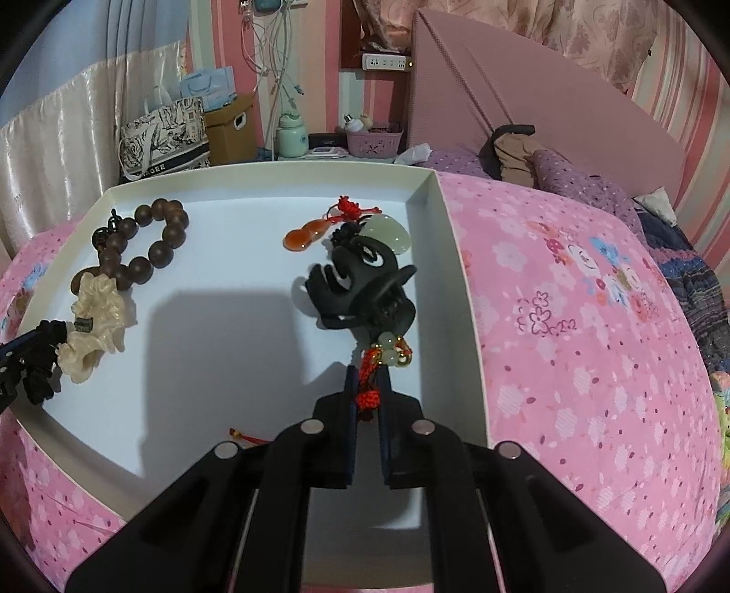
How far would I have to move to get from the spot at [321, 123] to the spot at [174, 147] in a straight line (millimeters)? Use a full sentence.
In the real scene, the spot at [321, 123] and the spot at [174, 147] are separated by 563 mm, point to point.
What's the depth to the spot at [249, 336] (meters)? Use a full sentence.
The distance between the lens and the spot at [249, 336] is 0.143 m.
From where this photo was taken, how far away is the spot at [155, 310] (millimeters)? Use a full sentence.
Seen from the camera, the spot at [155, 310] lies at a depth of 147 mm.
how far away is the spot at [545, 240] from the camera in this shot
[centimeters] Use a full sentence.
In this image, the depth of the spot at [545, 240] is roughly 19.2 cm.
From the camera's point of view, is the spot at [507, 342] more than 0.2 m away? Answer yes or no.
no
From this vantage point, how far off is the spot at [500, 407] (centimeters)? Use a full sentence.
The distance from the camera to the spot at [500, 407] is 12.2 cm.
